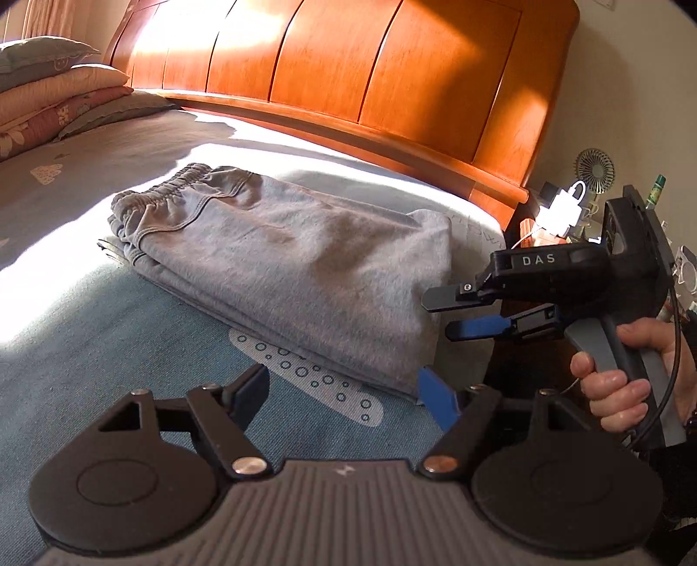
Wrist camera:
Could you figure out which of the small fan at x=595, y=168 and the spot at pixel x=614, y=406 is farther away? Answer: The small fan at x=595, y=168
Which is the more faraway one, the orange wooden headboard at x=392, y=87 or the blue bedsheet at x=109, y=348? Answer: The orange wooden headboard
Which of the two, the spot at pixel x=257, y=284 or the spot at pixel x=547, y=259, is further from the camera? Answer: The spot at pixel x=257, y=284
